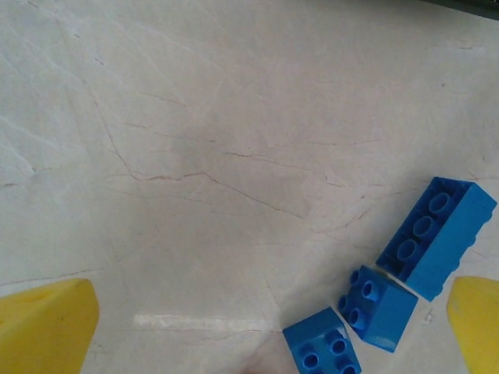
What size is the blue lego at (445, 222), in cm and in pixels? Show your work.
True size ≈ 6.3 cm
Opposite edges: (404, 281), (473, 183)
Size in pixels = √((473 − 404)² + (281 − 183)²) = 120 px
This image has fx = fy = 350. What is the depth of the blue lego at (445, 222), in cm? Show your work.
Distance = focal length × true size ÷ size in pixels = 350 × 6.3 ÷ 120 = 18.4 cm
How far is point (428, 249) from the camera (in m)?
0.18
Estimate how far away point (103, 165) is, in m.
0.18
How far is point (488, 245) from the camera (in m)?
0.22
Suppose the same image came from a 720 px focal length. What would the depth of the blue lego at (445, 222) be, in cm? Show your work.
Distance = focal length × true size ÷ size in pixels = 720 × 6.3 ÷ 120 = 37.8 cm
